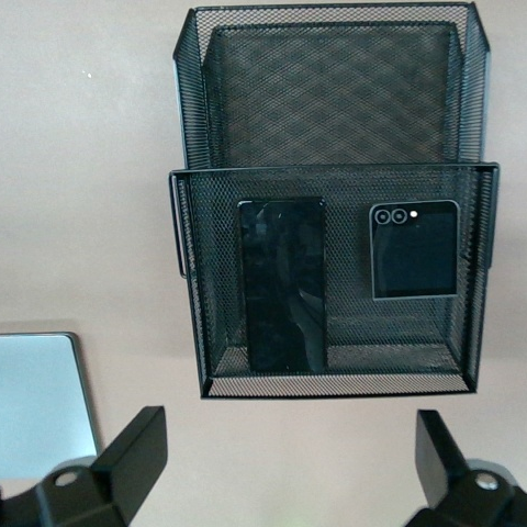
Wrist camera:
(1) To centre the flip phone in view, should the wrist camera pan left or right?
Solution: Right
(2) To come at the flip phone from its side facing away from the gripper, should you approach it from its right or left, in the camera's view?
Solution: Right
